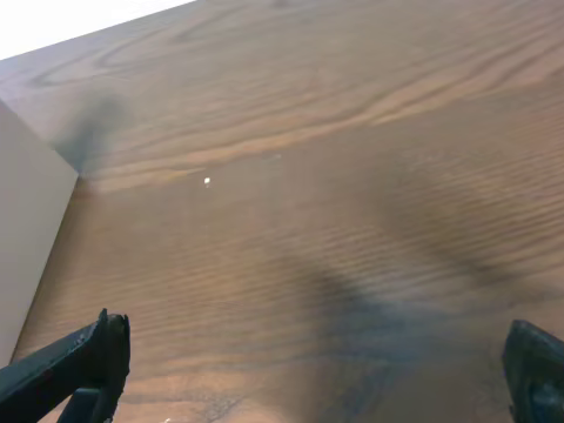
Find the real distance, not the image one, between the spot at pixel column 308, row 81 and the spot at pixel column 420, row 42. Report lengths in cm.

I get 11.0 cm.

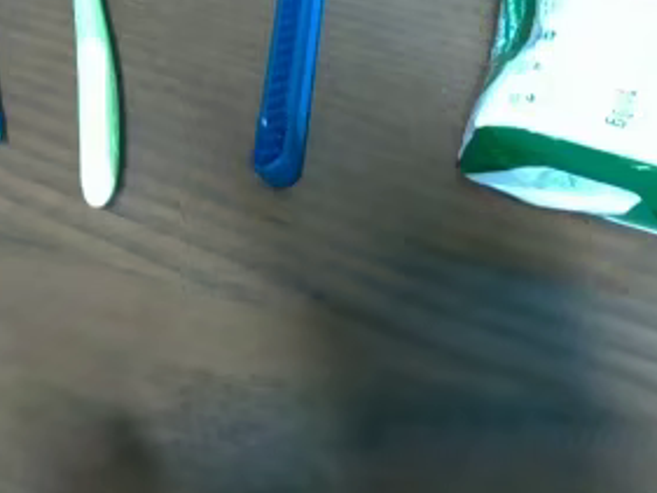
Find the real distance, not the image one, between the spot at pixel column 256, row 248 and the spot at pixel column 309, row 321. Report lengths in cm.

I get 2.3 cm.

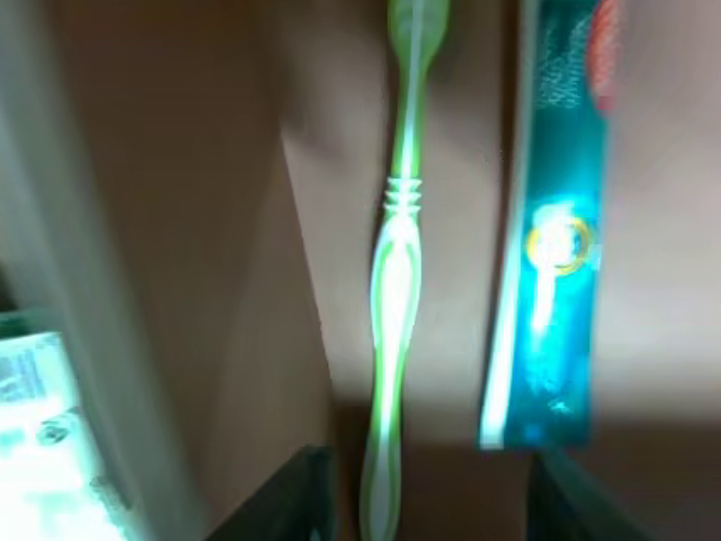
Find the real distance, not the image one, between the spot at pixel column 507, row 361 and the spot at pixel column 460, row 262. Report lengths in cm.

I get 3.2 cm.

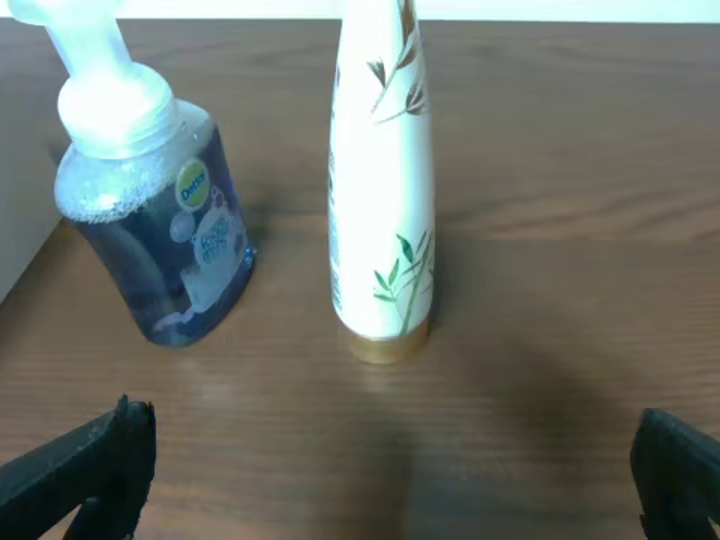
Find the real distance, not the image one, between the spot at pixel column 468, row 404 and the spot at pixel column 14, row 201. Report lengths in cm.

I get 27.6 cm.

